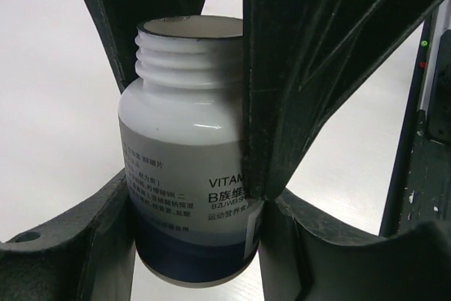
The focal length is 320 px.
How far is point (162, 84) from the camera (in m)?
0.084
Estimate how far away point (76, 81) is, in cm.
46.6
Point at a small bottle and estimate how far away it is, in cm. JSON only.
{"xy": [181, 111], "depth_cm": 8.4}
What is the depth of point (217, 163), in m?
0.086
